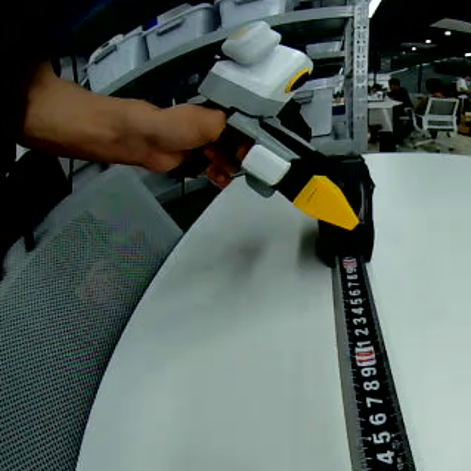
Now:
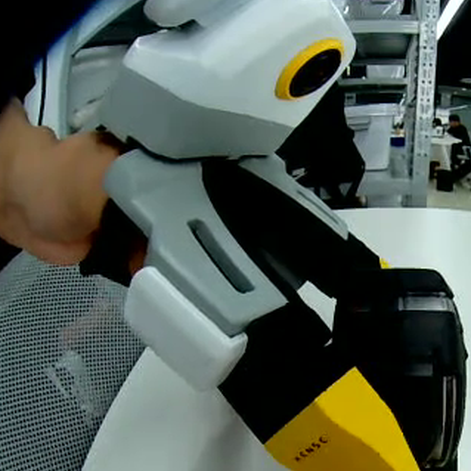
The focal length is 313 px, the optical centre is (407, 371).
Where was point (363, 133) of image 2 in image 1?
[308, 105]
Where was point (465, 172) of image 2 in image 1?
[408, 131]
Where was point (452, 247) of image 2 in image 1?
[381, 172]
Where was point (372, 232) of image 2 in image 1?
hidden
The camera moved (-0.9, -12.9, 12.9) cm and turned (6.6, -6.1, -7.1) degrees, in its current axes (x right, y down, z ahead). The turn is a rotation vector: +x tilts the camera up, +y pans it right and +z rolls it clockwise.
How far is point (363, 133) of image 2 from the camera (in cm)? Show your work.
In image 1: (308, 105)
Lens distortion: too large to triangulate
Depth by eye ~ 74.3 cm
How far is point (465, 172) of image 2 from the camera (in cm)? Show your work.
In image 1: (408, 131)
Lens distortion: too large to triangulate
Depth by eye ~ 304.2 cm
